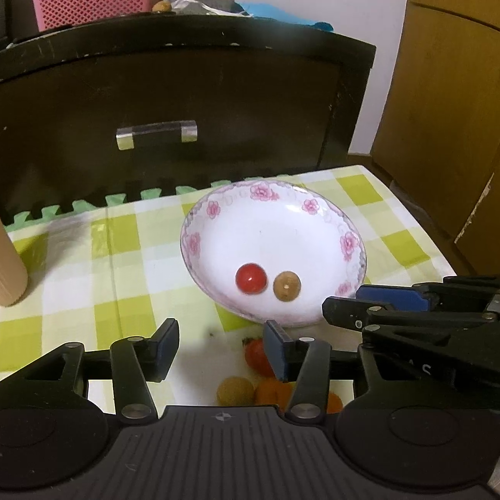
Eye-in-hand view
Find the depth of the flowered plate. No need to be exact.
317mm
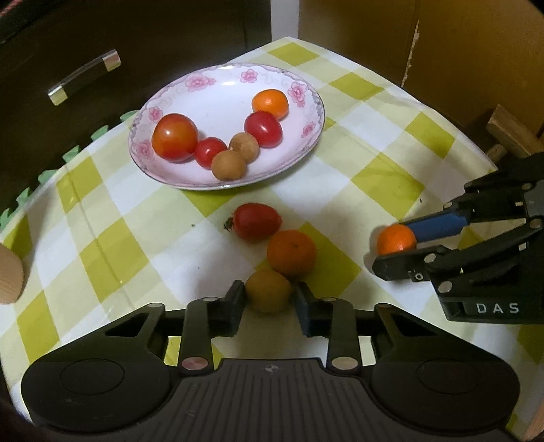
Find the depth of the white flowered plate. No need to be exact.
254mm
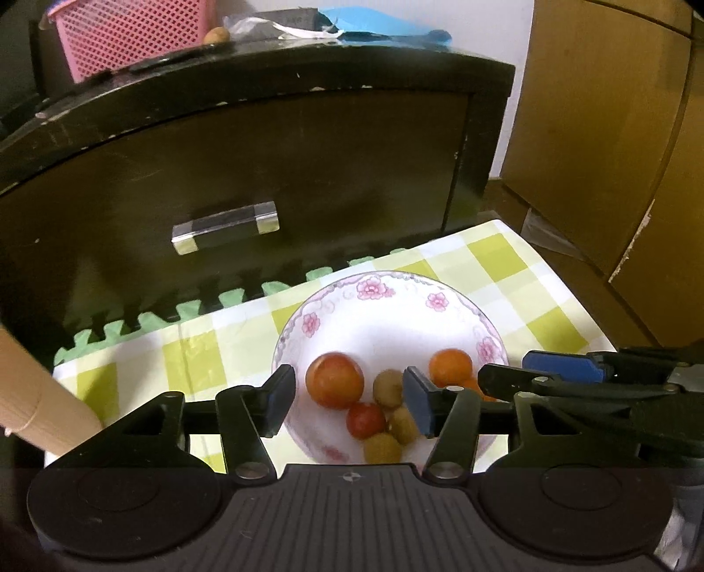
Find the depth of the red tomato at (365, 419). No need to be exact.
217mm
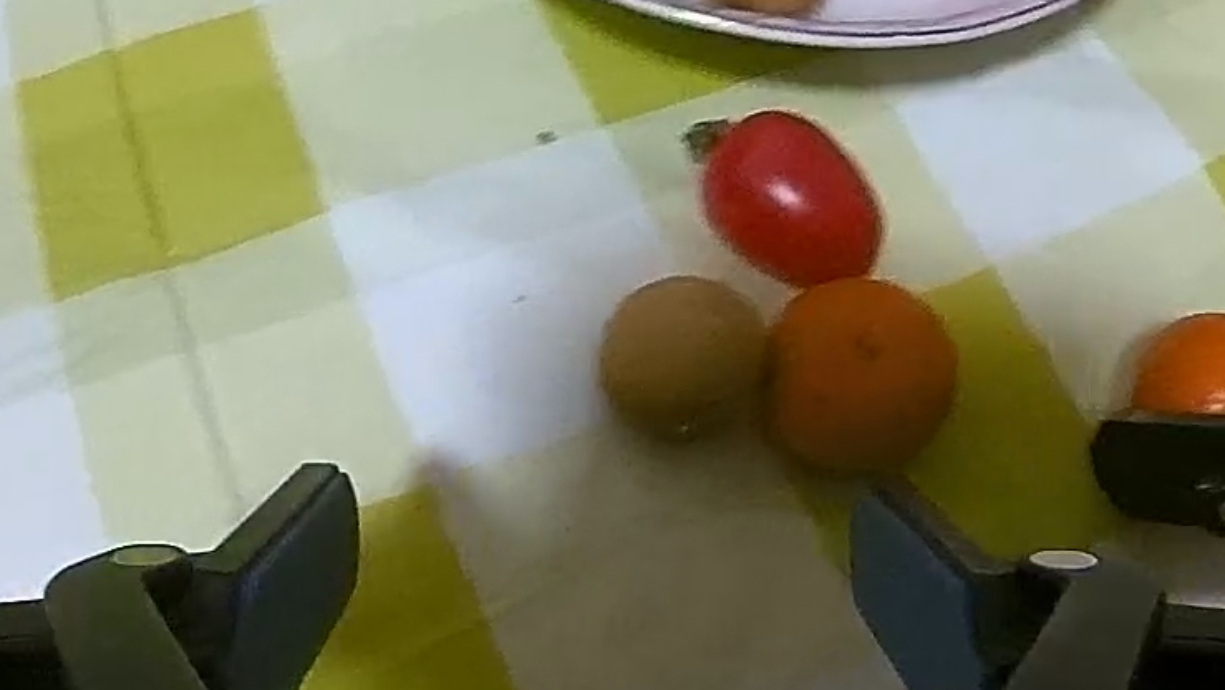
Find the depth of the orange at (859, 347). No need to be exact.
194mm
